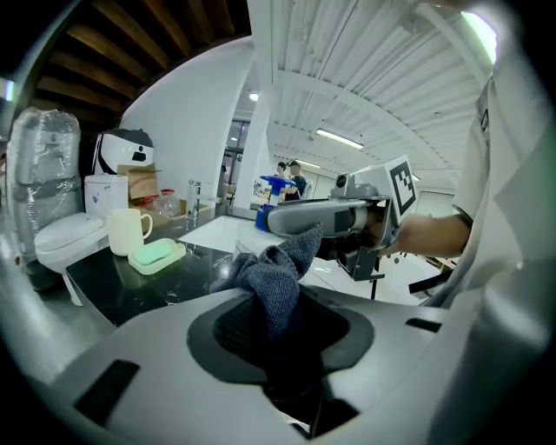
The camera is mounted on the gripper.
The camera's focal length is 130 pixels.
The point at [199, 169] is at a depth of 110.3 cm.
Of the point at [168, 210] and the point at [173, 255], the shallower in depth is the point at [173, 255].
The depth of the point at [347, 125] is 230.1 cm.
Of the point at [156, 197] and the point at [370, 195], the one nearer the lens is the point at [370, 195].
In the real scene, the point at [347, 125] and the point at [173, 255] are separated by 348.8 cm, point to point.
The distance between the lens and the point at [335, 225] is 11.4 cm.
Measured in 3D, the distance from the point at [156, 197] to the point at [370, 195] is 132.3 cm.
